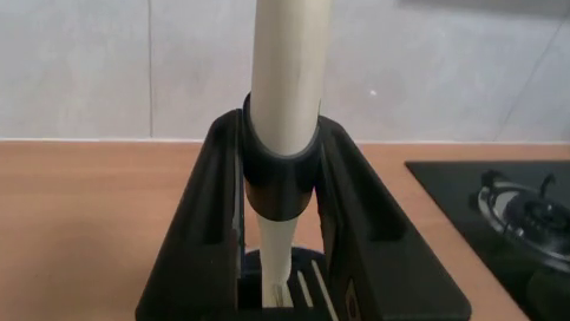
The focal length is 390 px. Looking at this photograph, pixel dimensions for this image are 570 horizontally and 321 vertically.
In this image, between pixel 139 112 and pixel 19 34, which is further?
pixel 139 112

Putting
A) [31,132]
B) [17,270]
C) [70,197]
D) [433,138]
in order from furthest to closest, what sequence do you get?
[433,138]
[31,132]
[70,197]
[17,270]

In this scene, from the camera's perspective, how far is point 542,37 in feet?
2.63

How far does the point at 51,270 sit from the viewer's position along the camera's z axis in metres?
0.46

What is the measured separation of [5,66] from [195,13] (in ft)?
1.14

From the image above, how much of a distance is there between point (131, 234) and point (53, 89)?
34.4 centimetres

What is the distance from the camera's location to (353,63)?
28.21 inches

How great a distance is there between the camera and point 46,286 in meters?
0.45

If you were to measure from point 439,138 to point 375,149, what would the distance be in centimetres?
14.4

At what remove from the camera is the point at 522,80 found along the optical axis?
81.1 cm

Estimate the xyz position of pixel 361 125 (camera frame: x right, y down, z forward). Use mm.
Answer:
(169, -78, 876)

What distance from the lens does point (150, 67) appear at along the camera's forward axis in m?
0.70

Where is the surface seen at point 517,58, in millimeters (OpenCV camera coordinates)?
(459, -203, 794)

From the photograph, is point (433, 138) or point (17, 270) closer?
point (17, 270)

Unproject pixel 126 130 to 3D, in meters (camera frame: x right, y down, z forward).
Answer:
(-0.326, -0.062, 0.766)

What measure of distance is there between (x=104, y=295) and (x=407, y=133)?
707mm

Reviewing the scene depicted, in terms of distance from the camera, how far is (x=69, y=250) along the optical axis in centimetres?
49.3

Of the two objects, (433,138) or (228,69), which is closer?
(228,69)

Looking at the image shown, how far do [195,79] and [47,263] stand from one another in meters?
0.42

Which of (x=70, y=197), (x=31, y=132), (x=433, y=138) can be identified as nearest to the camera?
(x=70, y=197)

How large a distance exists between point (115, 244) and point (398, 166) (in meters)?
0.55

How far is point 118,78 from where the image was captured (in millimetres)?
697

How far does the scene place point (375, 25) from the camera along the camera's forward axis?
2.219ft
